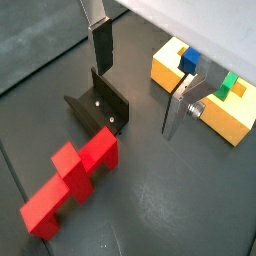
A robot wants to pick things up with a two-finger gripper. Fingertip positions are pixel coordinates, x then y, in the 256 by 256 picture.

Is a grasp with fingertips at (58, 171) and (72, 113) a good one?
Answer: No

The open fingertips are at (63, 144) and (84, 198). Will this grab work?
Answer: Yes

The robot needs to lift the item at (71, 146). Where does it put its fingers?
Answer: [[63, 209], [80, 139]]

